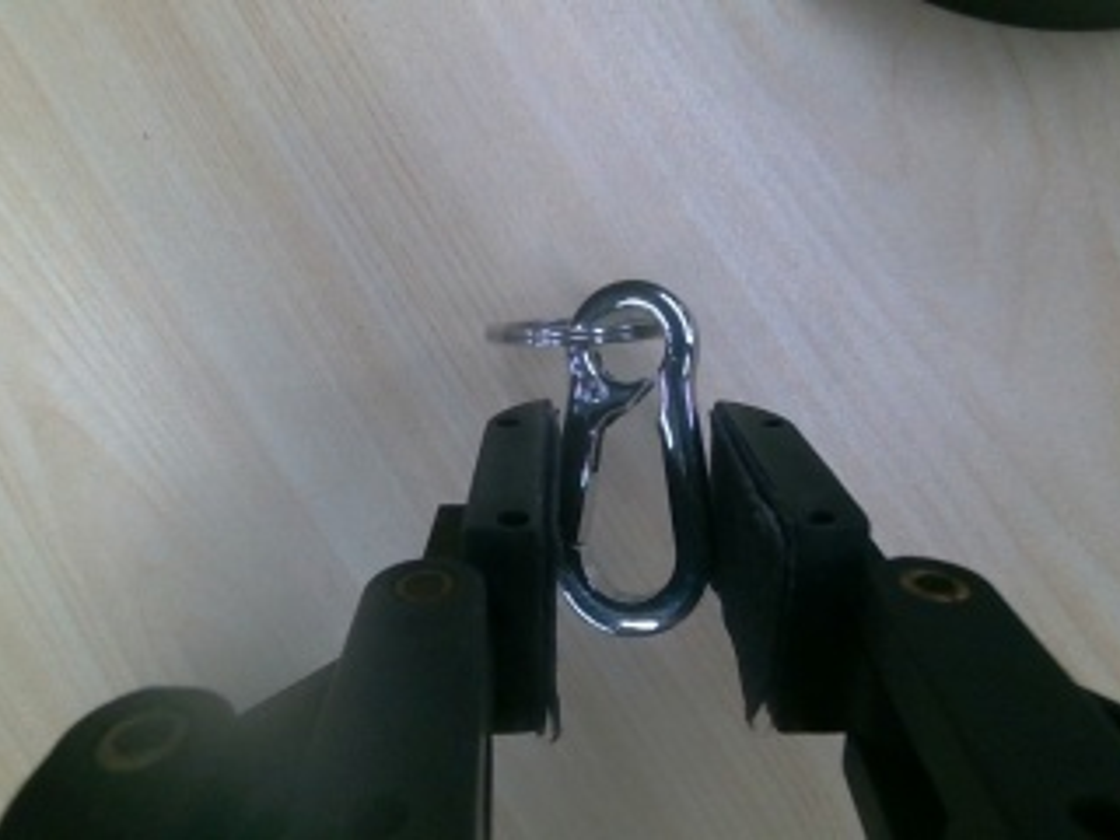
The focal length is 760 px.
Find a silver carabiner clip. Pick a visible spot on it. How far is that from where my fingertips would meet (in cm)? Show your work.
Where the fingertips would meet: pixel (625, 463), depth ≈ 11.2 cm
Silver carabiner clip: pixel (631, 309), depth ≈ 11.4 cm
Ahead = object depth - fingertip depth = 11.4 - 11.2 = 0.2 cm
Right of the fingertips ≈ 0.1 cm
Down from the fingertips ≈ -2.3 cm
Straight-line distance = sqrt(ahead^2 + right^2 + down^2) = sqrt(0.2^2 + 0.1^2 + (-2.3)^2) = 2.3 cm
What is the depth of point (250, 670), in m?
0.155
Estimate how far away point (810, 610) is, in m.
0.075
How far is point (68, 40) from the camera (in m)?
0.141
